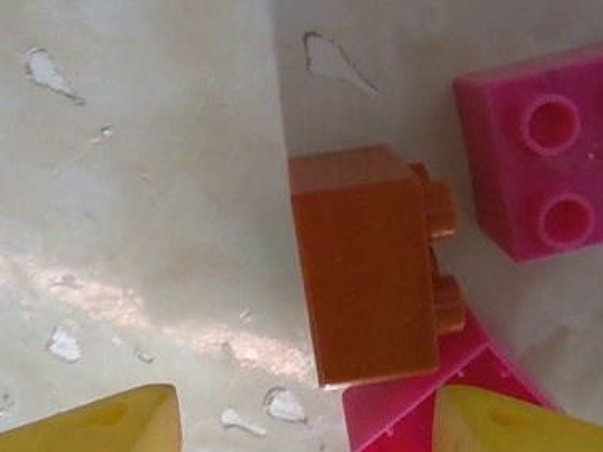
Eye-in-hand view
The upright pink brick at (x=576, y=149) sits 10.0 centimetres from the camera.
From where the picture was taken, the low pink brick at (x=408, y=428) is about 11.6 centimetres away.
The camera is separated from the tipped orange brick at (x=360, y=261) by 9.4 centimetres.
